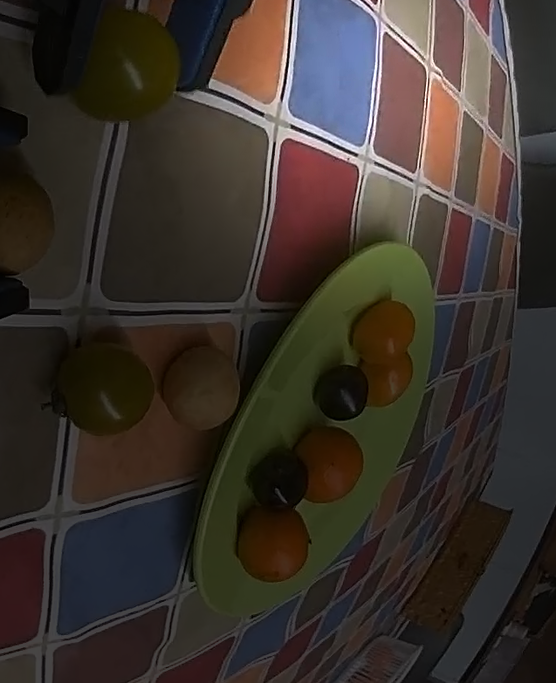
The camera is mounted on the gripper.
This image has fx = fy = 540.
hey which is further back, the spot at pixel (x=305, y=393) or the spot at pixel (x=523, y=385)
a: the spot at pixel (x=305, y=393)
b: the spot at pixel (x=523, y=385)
b
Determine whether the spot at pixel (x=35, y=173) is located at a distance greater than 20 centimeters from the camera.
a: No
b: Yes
a
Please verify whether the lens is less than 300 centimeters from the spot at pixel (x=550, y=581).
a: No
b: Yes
b
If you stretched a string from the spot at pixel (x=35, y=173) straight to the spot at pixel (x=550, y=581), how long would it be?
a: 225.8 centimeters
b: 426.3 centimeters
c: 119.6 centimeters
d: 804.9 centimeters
a
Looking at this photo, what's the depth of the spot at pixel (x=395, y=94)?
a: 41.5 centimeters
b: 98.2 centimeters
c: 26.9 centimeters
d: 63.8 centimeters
c
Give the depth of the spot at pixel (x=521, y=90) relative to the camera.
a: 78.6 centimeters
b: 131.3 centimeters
a
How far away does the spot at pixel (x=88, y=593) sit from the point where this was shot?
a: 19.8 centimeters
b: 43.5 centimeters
a
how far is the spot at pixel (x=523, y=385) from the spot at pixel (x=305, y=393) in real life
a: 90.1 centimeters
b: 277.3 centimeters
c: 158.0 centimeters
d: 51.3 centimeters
c
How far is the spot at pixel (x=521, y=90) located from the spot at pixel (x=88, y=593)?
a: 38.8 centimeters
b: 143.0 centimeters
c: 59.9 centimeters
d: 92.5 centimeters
d
